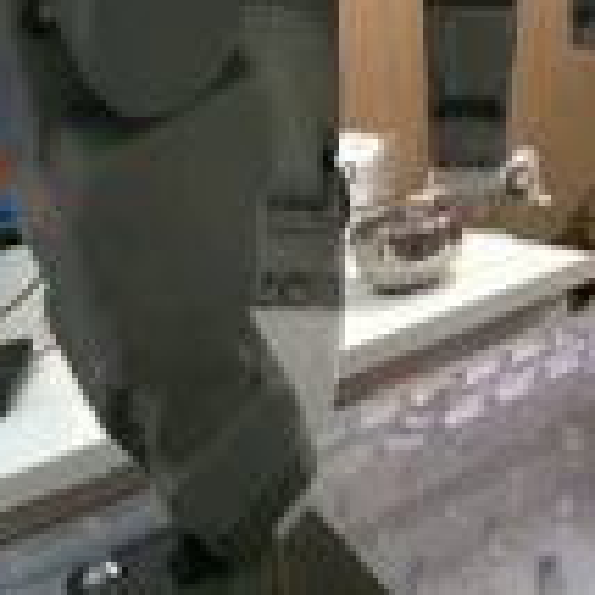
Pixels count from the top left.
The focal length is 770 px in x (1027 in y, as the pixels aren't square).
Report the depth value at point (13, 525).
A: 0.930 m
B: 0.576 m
B
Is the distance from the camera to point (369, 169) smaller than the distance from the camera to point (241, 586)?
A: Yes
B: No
B
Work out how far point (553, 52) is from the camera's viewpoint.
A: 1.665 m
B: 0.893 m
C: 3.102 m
C
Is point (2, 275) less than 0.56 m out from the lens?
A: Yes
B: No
B
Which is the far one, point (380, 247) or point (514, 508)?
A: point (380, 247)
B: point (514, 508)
A
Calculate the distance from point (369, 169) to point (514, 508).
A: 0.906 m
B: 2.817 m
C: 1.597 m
A
